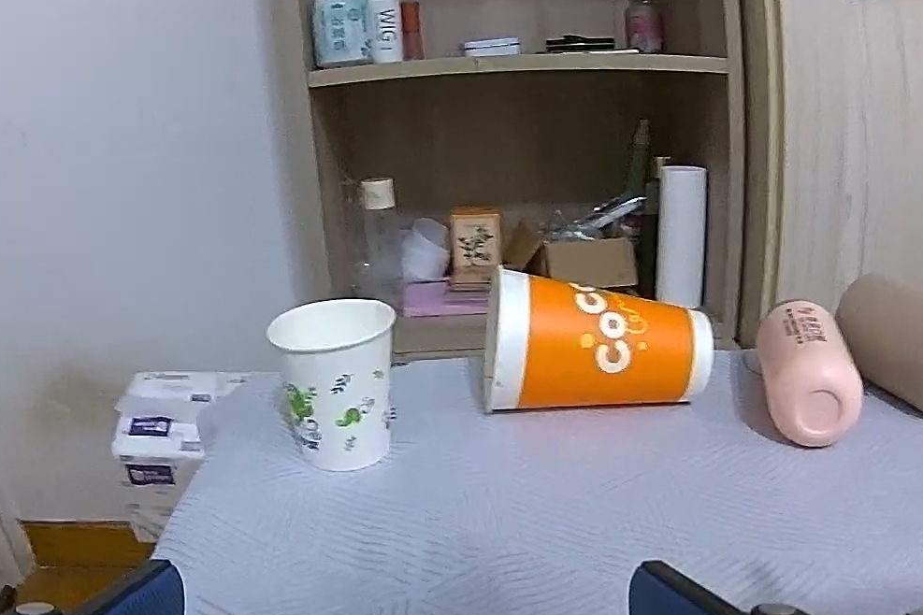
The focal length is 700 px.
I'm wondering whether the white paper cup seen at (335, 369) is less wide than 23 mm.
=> No
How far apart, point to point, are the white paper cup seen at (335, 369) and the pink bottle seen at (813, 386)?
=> Approx. 263 mm
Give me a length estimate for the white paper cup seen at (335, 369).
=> Approx. 99 mm
